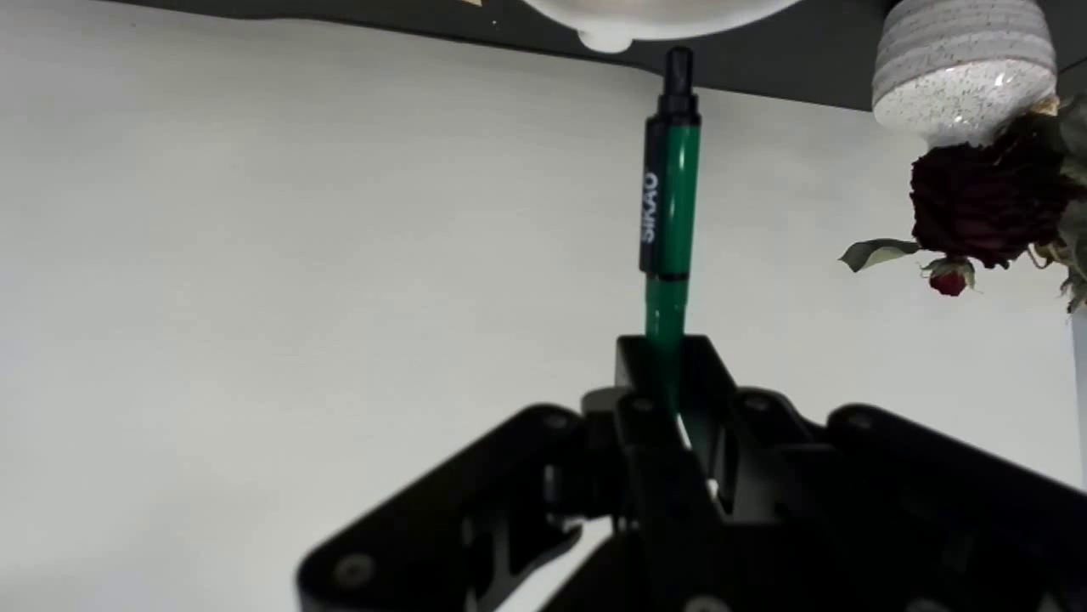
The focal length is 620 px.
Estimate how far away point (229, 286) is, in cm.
46.4
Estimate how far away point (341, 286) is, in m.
0.476
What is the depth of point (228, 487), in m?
0.481
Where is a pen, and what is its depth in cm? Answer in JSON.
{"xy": [670, 213], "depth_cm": 14.5}
